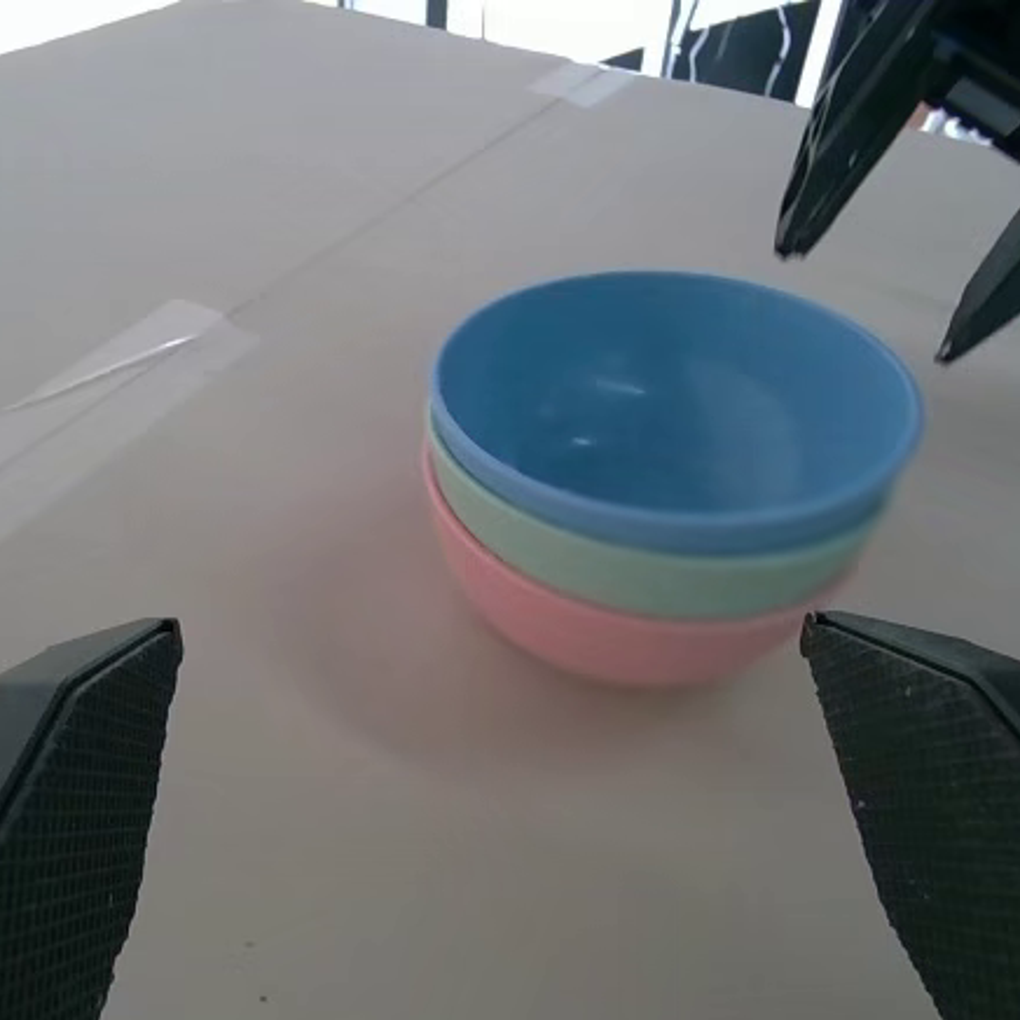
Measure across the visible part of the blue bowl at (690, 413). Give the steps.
Real size ≈ 12.3 cm
Endpoints: (434, 394), (919, 431)
Size in the image = sqrt((919 - 434)^2 + (431 - 394)^2) = 486 px
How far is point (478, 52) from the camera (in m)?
0.721
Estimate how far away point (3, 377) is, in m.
0.387
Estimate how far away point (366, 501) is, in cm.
33.8
